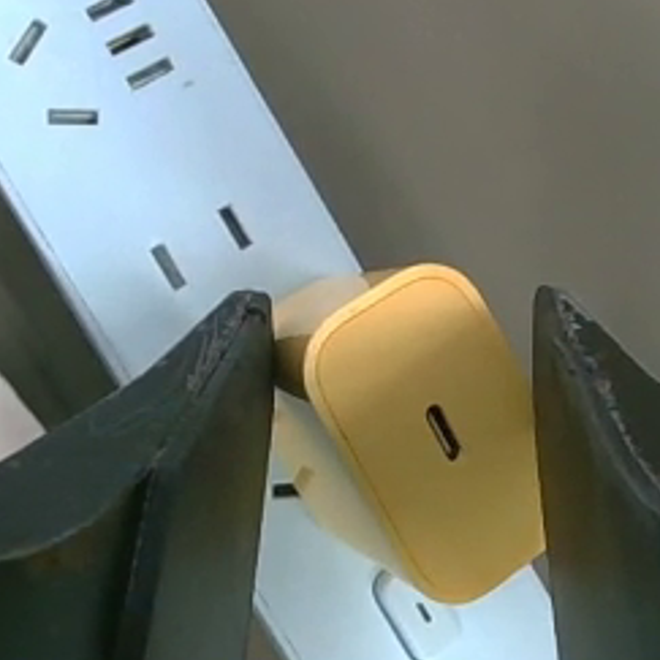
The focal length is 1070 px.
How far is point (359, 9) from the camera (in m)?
0.216
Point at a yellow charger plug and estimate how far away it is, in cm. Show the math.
Location: (408, 370)
Endpoints: (391, 273), (419, 587)
Span in the image = sqrt((419 - 391)**2 + (587 - 273)**2) = 315 px
True span ~ 4.0 cm
Depth = focal length * true span / span in the image = 1070 * 4.0 / 315 = 13.6 cm
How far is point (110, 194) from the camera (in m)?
0.166
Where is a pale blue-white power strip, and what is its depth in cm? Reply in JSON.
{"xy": [58, 17], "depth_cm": 16.7}
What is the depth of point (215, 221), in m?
0.172
